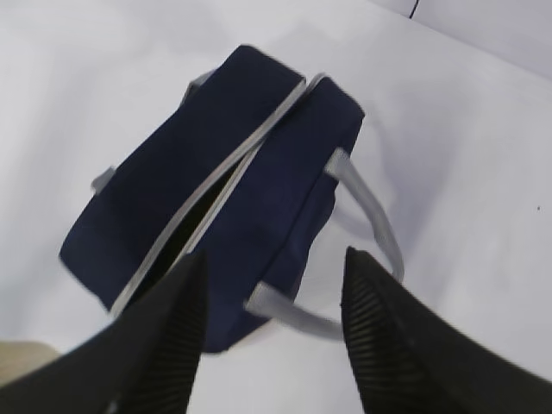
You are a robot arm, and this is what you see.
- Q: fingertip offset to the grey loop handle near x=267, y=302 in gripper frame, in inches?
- left: 0.1 inches / down: 4.0 inches / forward: 4.6 inches
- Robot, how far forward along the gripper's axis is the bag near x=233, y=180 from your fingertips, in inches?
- 6.1 inches
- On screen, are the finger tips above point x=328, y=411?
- yes
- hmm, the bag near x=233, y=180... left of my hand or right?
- left
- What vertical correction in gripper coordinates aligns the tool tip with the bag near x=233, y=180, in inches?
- down: 1.3 inches
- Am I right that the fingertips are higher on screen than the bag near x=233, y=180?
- no
